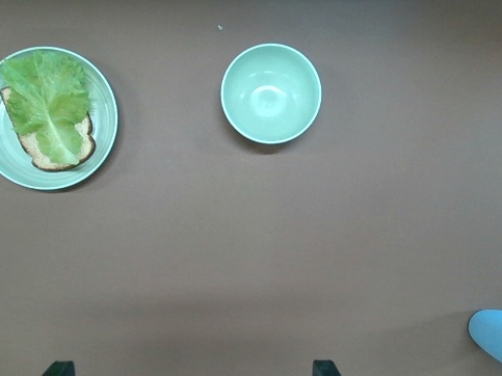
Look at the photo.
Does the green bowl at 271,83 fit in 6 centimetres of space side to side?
No
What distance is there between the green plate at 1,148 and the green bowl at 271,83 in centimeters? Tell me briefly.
Roughly 39.5 centimetres in a straight line.
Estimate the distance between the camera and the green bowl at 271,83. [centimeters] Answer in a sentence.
Its depth is about 57.4 centimetres.
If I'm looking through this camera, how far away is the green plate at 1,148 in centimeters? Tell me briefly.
Estimated at 56.8 centimetres.
